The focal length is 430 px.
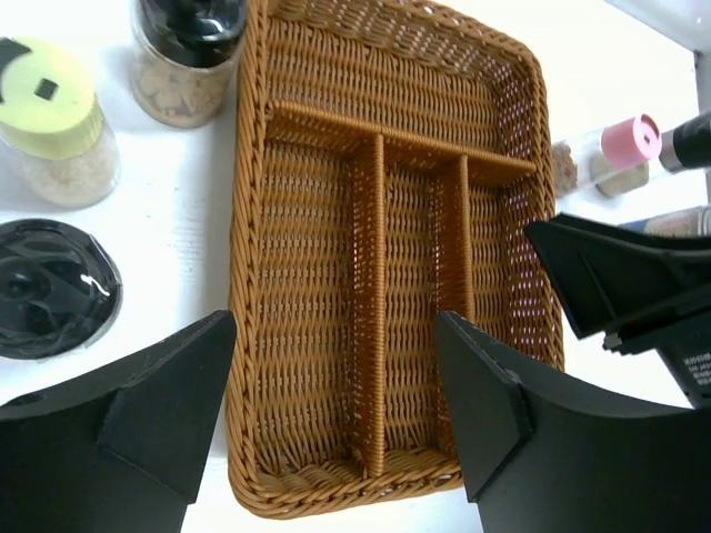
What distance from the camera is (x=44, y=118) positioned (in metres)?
0.197

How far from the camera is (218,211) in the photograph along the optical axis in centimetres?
33.1

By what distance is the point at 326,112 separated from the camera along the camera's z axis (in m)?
0.309

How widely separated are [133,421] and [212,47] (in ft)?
0.737

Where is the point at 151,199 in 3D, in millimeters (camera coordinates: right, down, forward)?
(-142, -53, 311)

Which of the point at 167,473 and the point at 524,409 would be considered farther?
the point at 167,473

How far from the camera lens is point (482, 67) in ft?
1.427

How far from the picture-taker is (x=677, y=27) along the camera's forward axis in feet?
2.207

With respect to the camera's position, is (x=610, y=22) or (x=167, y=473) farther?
(x=610, y=22)

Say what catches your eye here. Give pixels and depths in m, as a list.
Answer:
- yellow-capped bottle (51, 128): 0.198 m
- tray (251, 278): 0.276 m

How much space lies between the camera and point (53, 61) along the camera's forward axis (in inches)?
7.91

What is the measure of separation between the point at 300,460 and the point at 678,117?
0.732 metres

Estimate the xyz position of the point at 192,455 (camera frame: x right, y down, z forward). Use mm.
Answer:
(-41, 48, 113)

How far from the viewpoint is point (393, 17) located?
1.214 ft

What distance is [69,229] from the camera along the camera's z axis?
0.640ft

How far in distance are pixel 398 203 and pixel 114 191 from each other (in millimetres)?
230

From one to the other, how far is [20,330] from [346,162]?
0.265m

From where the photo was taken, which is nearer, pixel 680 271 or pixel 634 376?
pixel 680 271
